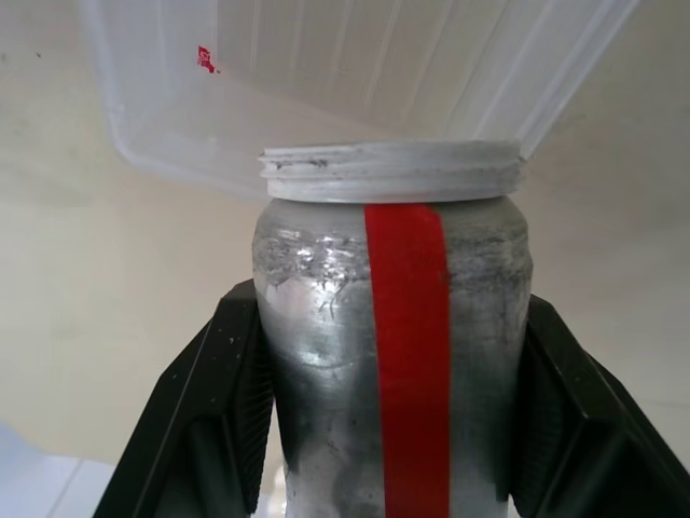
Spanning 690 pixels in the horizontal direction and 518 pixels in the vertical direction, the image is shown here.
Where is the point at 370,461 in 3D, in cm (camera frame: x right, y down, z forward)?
(0.4, 3.1, 6.6)

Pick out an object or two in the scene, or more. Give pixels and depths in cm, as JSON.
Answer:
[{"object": "jar", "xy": [323, 324], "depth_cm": 6.2}]

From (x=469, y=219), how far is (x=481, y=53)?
0.088 metres

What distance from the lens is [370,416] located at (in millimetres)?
63

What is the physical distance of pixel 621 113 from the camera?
11.8cm

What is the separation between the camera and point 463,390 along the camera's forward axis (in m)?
0.062

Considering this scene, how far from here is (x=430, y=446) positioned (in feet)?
0.209

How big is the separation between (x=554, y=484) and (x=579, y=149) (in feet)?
0.347

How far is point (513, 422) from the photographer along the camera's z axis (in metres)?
0.069

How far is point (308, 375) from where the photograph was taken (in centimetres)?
6.6

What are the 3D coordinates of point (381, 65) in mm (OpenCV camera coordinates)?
(12, -64, 138)

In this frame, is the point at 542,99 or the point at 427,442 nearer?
the point at 427,442

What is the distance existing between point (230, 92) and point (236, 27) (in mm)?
25

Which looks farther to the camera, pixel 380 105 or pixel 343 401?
pixel 380 105

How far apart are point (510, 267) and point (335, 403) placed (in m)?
0.033

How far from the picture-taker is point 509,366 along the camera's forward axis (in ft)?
0.214

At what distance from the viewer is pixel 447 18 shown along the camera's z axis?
12.2cm
